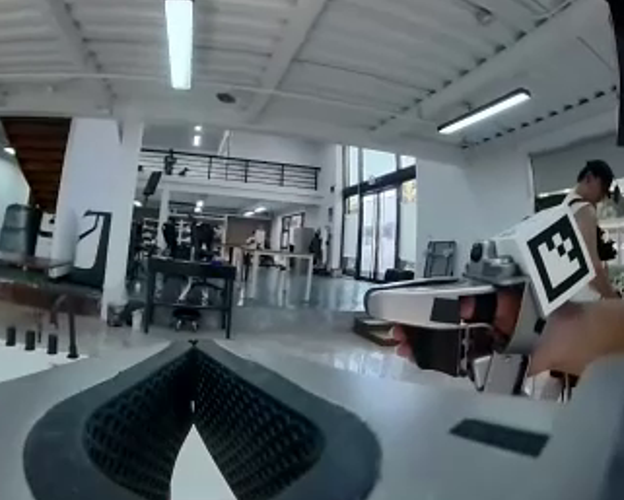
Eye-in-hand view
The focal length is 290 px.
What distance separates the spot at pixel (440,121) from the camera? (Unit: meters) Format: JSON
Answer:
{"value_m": 3.856}
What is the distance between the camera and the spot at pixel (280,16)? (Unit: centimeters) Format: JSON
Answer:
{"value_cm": 189.1}
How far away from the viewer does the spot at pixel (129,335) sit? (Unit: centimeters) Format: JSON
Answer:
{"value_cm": 272.7}
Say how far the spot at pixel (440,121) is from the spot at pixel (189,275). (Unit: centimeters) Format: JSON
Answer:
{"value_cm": 374.7}
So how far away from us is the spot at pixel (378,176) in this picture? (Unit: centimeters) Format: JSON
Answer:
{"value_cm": 603.6}
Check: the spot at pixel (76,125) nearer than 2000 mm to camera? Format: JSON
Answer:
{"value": false}
